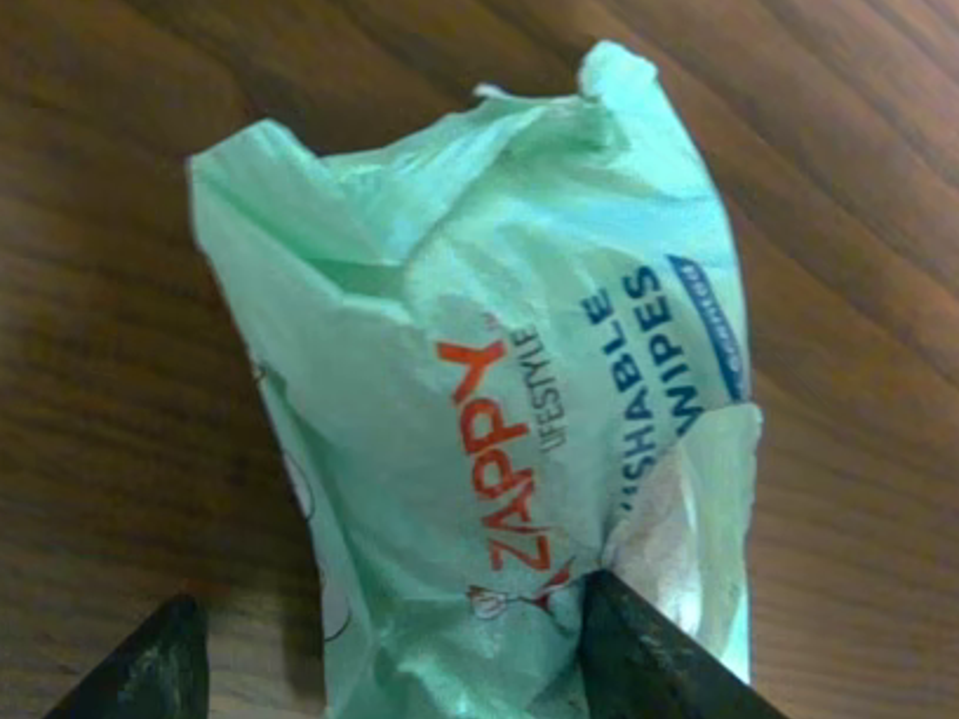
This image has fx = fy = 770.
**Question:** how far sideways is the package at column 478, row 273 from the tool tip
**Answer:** 0.5 in to the right

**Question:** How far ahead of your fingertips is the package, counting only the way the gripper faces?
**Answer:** approx. 0.6 in

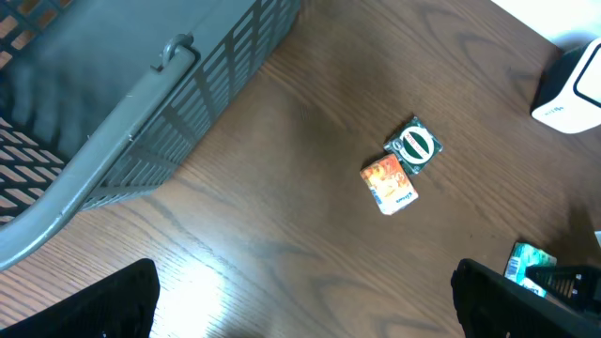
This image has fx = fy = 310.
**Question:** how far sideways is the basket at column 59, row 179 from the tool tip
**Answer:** 4.9 in to the left

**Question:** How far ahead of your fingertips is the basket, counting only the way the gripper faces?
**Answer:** approx. 2.6 in

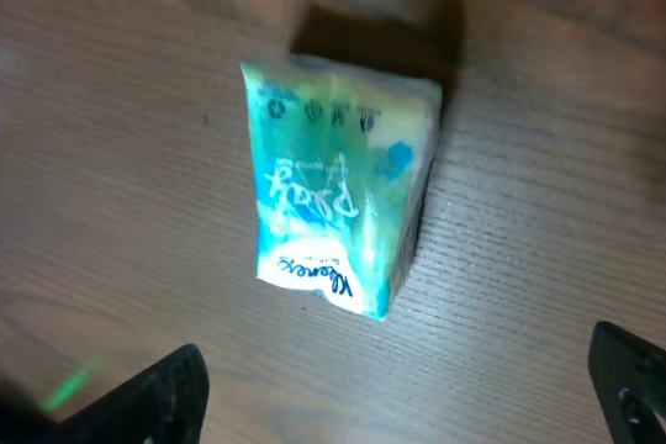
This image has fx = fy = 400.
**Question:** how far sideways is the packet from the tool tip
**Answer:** 0.4 in to the left

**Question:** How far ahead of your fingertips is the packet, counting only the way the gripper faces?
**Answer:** approx. 1.1 in

